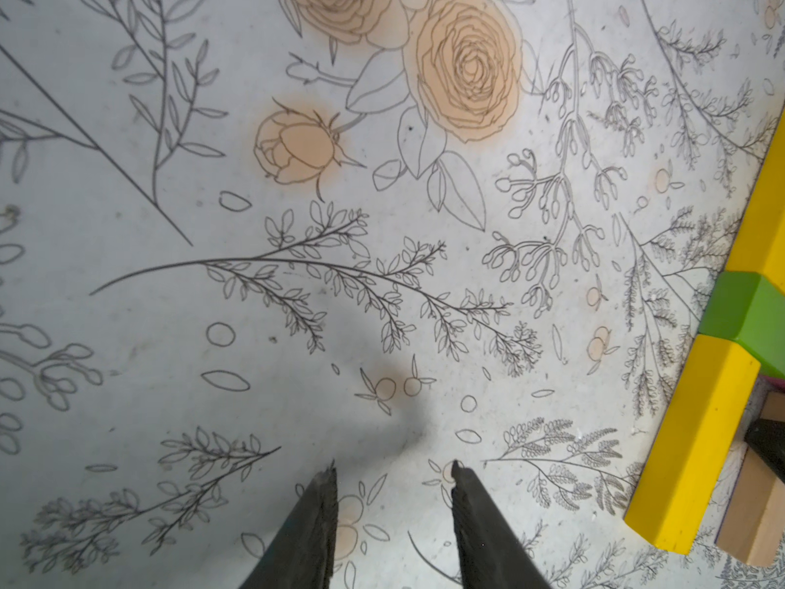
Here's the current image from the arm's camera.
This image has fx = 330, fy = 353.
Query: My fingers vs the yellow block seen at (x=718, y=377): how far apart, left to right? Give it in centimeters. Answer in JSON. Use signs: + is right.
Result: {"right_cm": 14.5}
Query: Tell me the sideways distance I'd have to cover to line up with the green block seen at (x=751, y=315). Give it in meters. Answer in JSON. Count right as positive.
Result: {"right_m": 0.160}
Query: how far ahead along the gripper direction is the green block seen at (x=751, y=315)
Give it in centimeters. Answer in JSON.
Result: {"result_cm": 6.3}
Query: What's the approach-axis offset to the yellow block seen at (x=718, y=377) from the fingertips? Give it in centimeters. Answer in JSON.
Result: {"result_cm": 5.1}
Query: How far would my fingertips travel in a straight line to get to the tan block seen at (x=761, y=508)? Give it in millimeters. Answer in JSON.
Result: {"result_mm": 229}
